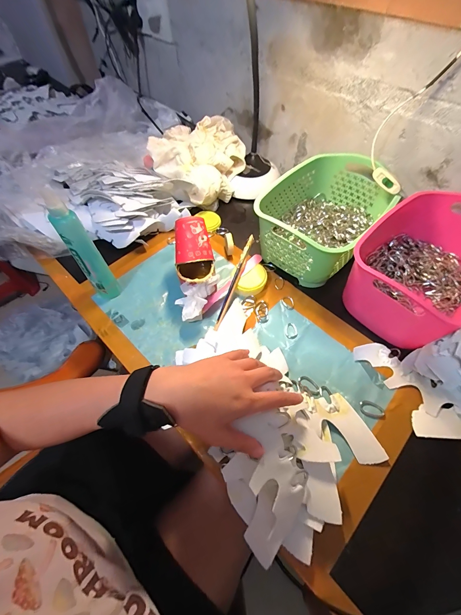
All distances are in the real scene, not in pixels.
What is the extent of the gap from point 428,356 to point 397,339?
51 millimetres

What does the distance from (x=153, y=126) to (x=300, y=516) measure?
94.4 centimetres

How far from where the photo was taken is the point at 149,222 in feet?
1.909

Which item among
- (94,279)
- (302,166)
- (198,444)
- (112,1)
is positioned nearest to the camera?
(198,444)

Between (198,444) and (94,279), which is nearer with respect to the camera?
(198,444)

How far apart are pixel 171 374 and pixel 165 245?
38.1 cm

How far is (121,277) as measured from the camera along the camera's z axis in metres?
0.552

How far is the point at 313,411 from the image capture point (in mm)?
387

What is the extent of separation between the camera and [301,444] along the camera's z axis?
0.337 m

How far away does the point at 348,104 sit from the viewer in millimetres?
528

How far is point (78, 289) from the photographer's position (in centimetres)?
52.3

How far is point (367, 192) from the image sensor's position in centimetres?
57.7

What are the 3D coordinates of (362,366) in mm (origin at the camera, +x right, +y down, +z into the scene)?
(215, 95, 448)

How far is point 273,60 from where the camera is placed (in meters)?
0.562

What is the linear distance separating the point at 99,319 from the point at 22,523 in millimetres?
308

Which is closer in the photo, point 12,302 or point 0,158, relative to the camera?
point 0,158

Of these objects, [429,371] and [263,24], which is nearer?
[429,371]

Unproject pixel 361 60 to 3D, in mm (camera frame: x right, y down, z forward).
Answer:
(220, -415, 462)

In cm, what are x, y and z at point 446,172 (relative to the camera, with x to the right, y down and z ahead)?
(38.2, -23.9, 48.7)

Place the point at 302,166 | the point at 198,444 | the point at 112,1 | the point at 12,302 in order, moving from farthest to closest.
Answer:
the point at 12,302 > the point at 112,1 > the point at 302,166 > the point at 198,444

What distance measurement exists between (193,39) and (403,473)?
38.63 inches

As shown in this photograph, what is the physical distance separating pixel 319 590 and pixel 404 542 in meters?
0.144

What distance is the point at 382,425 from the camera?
40.1 centimetres
